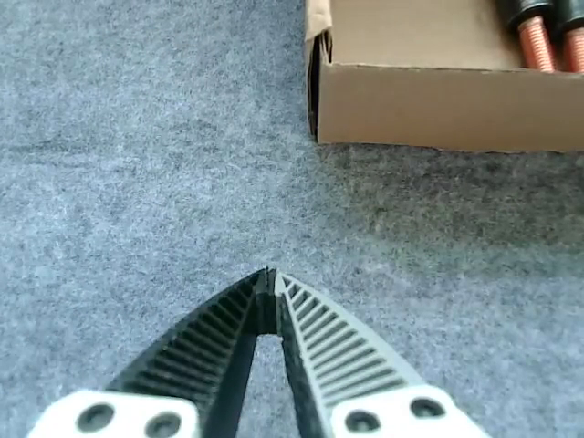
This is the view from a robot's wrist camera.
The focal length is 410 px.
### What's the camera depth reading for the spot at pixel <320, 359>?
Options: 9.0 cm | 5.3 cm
9.0 cm

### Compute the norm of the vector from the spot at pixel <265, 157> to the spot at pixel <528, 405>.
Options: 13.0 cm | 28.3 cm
13.0 cm

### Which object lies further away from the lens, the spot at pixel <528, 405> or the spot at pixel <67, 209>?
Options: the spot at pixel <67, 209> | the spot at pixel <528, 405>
the spot at pixel <67, 209>

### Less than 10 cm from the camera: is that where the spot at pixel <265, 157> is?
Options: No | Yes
No

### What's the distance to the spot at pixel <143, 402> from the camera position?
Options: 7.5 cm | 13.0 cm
7.5 cm

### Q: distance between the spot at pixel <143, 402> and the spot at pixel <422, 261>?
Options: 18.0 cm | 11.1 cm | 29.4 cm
11.1 cm

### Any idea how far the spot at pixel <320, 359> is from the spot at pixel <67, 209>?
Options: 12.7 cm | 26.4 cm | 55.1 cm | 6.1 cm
12.7 cm

